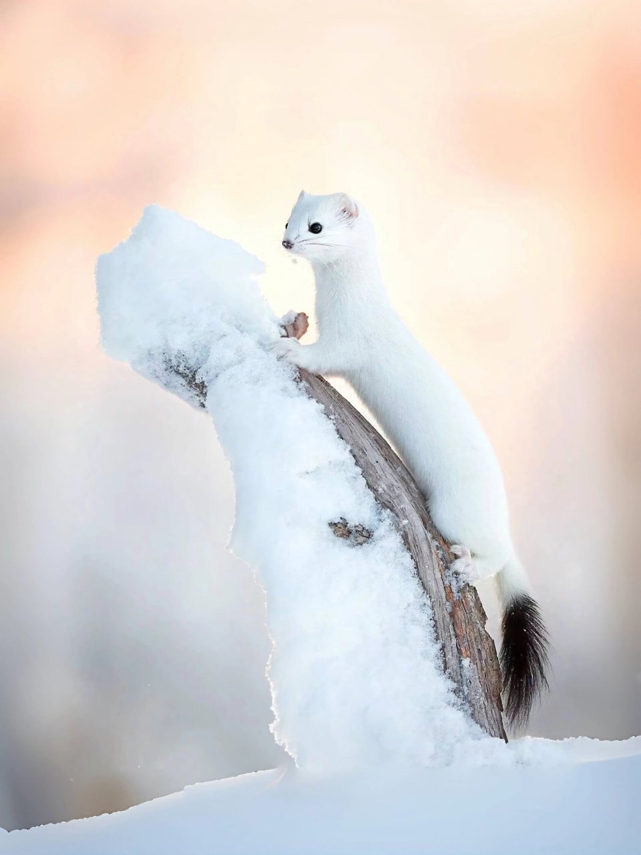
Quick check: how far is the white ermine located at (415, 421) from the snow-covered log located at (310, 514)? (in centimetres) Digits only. 10.8
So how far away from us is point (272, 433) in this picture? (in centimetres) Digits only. 62.4
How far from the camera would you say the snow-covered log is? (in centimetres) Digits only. 61.9
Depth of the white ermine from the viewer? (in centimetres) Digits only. 69.4
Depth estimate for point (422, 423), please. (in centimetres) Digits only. 69.2
